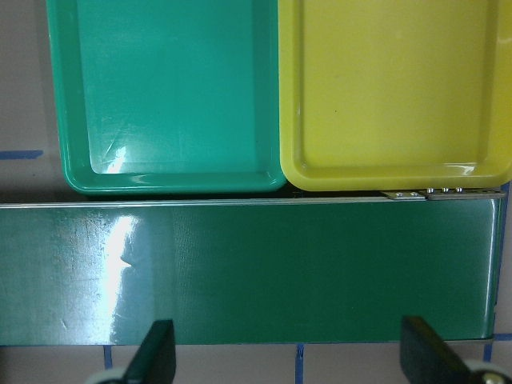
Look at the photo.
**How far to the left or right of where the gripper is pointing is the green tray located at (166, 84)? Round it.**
12 cm to the left

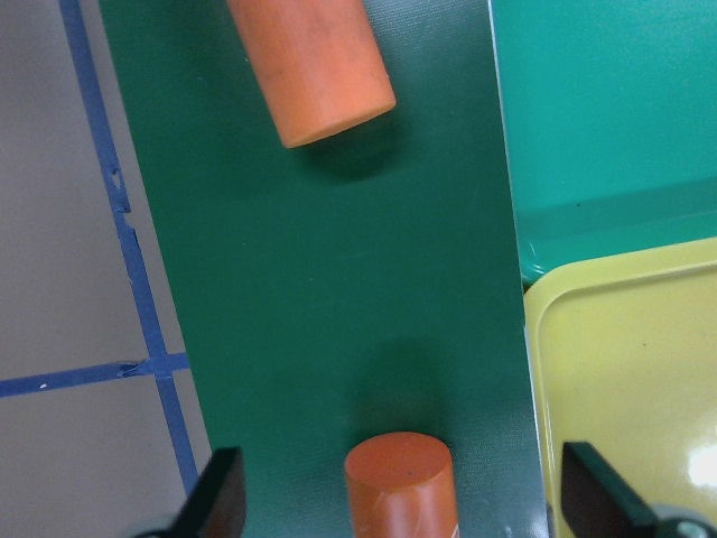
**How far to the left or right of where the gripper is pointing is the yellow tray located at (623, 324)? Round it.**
14 cm to the right

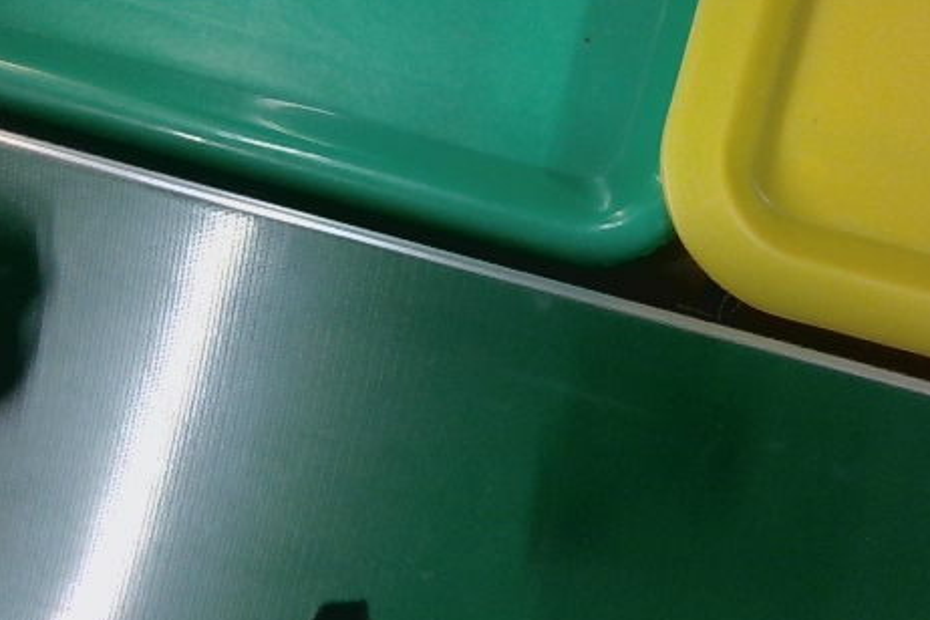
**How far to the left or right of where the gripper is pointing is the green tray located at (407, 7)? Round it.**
6 cm to the left

